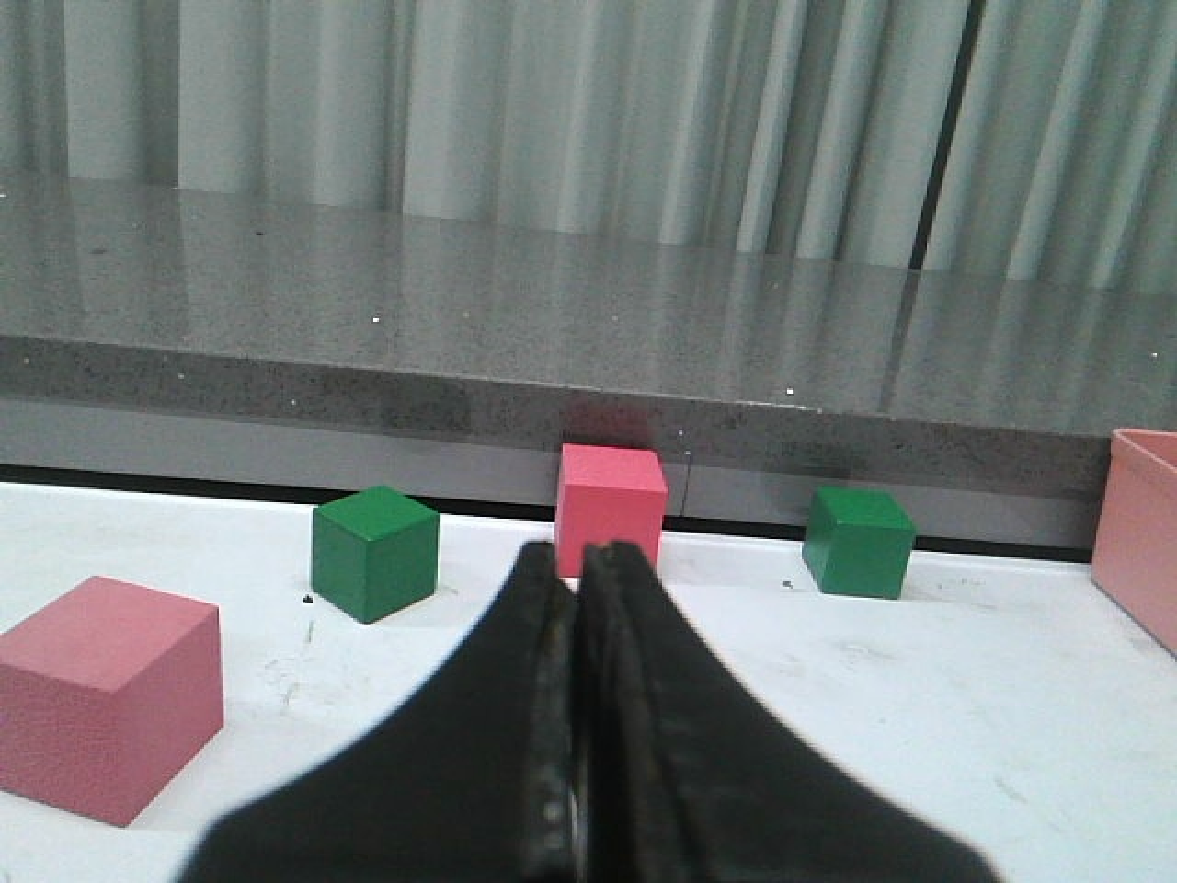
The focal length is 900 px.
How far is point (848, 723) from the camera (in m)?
0.427
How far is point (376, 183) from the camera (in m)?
1.171
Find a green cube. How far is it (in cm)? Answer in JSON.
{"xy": [374, 538], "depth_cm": 44.7}
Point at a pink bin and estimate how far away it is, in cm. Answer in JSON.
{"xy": [1133, 561], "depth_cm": 54.9}
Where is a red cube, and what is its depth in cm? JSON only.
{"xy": [113, 699], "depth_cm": 30.7}
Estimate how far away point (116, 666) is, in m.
0.318
